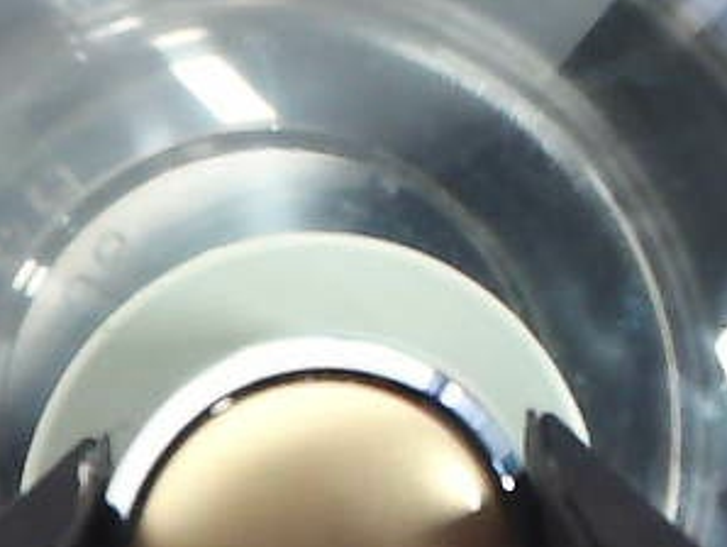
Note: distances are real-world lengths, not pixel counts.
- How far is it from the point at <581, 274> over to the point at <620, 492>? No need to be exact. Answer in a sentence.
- That's roughly 14 centimetres.
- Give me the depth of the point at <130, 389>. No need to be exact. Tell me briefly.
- 13 centimetres from the camera.
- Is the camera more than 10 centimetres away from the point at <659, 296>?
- yes
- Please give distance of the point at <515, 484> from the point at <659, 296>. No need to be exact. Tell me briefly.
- Straight line: 13 centimetres.
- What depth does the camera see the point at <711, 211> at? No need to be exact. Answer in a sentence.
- I'd estimate 22 centimetres.
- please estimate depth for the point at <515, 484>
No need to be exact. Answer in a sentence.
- The depth is 11 centimetres.
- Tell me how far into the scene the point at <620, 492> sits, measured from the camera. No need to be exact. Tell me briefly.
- Around 11 centimetres.
